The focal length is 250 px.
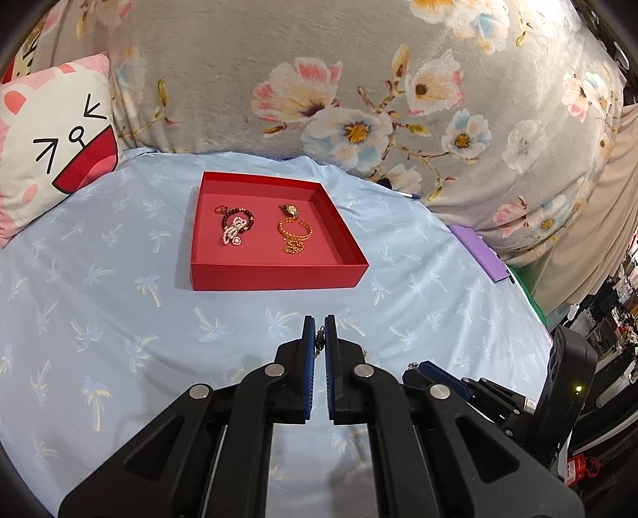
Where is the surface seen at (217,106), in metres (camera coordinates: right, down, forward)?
(-0.228, -0.340, 0.440)

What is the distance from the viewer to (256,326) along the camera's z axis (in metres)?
0.274

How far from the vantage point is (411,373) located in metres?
0.185

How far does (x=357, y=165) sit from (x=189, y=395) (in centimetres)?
65.7

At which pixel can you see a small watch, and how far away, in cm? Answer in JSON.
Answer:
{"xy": [288, 209], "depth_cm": 44.8}

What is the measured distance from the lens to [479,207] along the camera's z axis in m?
0.685

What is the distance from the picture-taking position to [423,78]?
1.356 ft

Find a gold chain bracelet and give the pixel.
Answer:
(294, 235)

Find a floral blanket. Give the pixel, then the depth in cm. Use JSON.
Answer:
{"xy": [359, 80], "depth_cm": 42.6}

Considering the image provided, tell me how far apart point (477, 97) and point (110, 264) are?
835 mm

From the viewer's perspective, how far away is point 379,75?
41.5 cm

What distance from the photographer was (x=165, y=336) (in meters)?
0.219

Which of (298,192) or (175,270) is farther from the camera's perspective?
(298,192)

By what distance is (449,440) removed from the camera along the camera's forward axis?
40 millimetres

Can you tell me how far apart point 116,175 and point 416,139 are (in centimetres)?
71.7

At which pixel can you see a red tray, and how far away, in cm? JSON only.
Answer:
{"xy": [279, 276], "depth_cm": 30.4}

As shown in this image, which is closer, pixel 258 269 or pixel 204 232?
pixel 258 269

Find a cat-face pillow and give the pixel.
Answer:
(52, 148)

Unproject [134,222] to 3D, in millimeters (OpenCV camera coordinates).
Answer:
(-302, -59, 315)

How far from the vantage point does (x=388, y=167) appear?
641mm

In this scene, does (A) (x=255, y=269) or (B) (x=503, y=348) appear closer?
(A) (x=255, y=269)

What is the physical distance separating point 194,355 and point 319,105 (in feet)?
1.750
